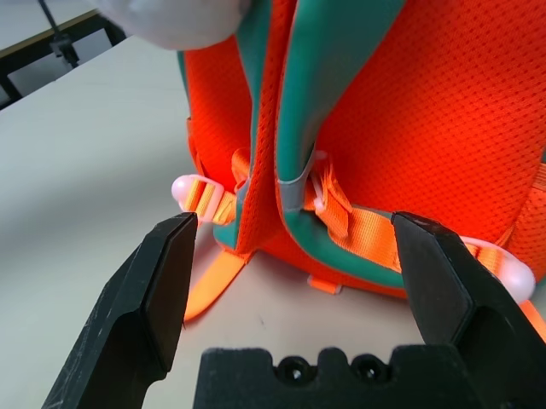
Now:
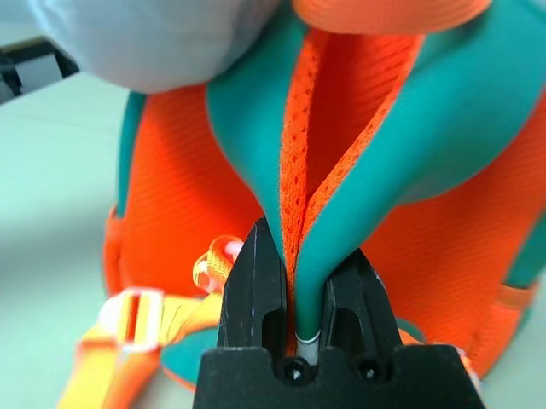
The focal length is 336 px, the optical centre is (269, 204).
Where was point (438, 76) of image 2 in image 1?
out of view
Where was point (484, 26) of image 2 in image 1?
out of view
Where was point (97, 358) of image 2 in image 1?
hidden
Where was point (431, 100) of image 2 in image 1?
out of view
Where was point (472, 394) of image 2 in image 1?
on the gripper
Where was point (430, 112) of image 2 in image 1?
out of view
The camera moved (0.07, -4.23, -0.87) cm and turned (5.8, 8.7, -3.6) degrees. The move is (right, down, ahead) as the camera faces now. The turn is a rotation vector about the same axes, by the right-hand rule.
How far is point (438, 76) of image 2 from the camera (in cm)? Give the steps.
Same point in image 1: out of view, so can't triangulate
Depth ≈ 9.0 cm
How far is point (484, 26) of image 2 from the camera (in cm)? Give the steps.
Same point in image 1: out of view, so can't triangulate
Depth ≈ 9.0 cm
